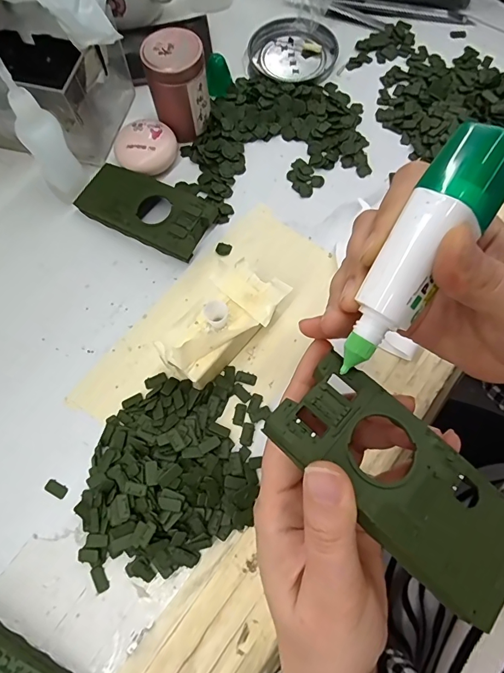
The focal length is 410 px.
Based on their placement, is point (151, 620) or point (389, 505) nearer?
point (389, 505)

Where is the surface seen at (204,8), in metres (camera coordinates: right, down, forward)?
(-0.045, -0.316, 0.397)

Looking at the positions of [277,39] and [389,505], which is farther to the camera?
[277,39]

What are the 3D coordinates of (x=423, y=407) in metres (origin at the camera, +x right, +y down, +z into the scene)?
(0.112, 0.047, 0.266)

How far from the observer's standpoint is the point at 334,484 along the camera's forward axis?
141mm

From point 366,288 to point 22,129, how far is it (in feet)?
0.864

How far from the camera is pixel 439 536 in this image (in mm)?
147

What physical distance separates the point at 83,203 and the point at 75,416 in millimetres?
163

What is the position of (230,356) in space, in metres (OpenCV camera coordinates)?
(-0.015, 0.014, 0.277)

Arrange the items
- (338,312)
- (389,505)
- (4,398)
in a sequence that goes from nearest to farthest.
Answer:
1. (389,505)
2. (338,312)
3. (4,398)

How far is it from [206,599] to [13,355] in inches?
8.10

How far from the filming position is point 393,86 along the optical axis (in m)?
0.360

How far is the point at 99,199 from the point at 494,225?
267 mm

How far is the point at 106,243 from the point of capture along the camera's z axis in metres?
0.318

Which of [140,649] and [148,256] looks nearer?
[140,649]

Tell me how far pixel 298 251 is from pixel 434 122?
158 millimetres

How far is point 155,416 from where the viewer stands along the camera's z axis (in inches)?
10.15

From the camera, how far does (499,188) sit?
148mm

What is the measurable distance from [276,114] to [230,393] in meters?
0.240

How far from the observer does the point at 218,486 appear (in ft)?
0.810

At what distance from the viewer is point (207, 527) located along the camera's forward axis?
0.790ft

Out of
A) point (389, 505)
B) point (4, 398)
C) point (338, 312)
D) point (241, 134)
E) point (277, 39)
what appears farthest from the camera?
point (277, 39)

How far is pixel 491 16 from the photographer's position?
393 millimetres
